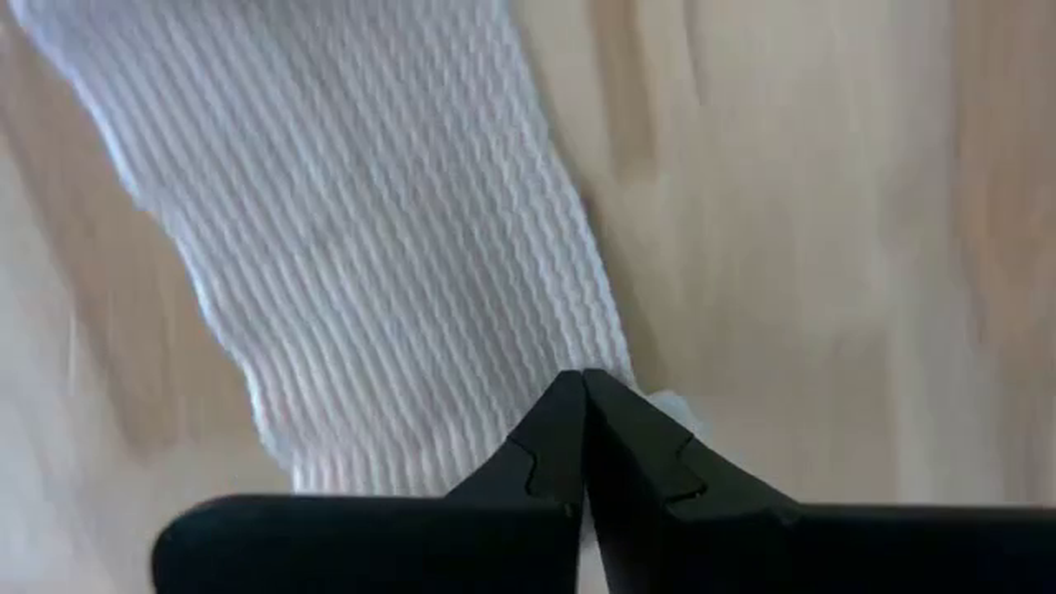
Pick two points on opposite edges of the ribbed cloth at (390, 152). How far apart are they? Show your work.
True span ~ 7.6 cm
Edge pixels: (188, 270), (528, 73)
Span in the image = sqrt((528 - 188)**2 + (270 - 73)**2) = 393 px
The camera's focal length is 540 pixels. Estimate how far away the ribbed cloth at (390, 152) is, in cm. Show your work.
Distance from the camera = focal length * true span / span in the image = 540 * 7.6 / 393 = 10.4 cm
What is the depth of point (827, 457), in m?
0.12
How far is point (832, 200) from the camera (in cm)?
11.3
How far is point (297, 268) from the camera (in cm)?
10.4
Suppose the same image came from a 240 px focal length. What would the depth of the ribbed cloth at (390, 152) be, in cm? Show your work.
Distance from the camera = focal length * true span / span in the image = 240 * 7.6 / 393 = 4.6 cm
